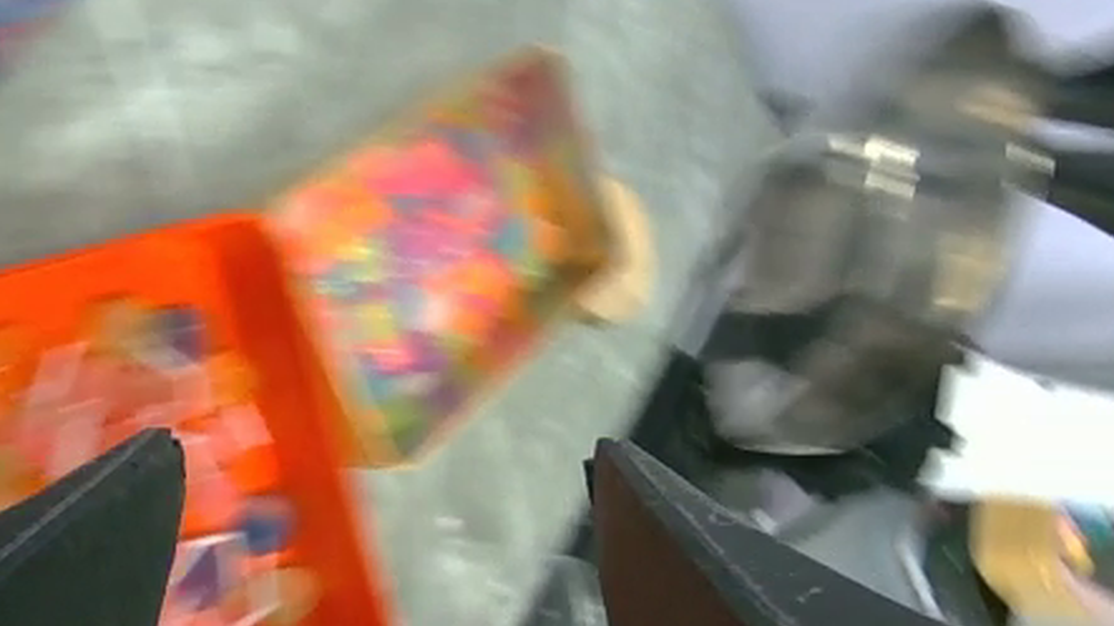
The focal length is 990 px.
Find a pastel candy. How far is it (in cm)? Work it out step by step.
Position in the image: (441, 245)
Edge pixels: (405, 115), (501, 372)
Size in pixels = sqrt((501 - 405)^2 + (372 - 115)^2) = 274 px
Real size ≈ 12.5 cm
Distance from the camera = focal length * real size / size in pixels = 990 * 12.5 / 274 = 45.2 cm
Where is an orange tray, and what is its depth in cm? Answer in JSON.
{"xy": [343, 587], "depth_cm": 37.7}
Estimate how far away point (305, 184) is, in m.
0.400
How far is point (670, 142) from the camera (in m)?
0.621
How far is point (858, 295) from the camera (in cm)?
32.3
